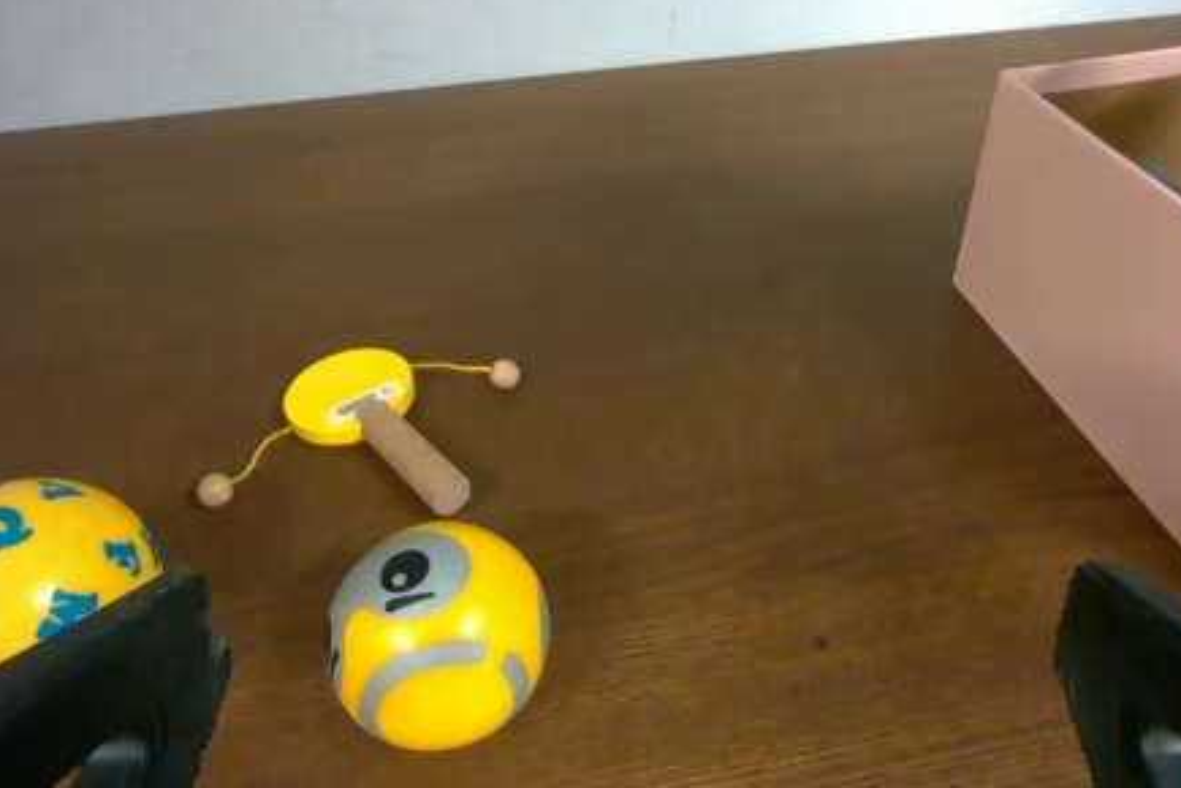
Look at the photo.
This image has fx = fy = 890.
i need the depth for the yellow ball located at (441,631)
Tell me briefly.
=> Around 21.1 cm.
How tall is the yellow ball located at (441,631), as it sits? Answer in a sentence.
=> It stands 5.9 cm high.
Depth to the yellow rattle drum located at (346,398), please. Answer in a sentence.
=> I'd say 33.6 cm.
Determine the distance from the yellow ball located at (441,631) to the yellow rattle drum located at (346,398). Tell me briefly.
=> Around 14.8 cm.
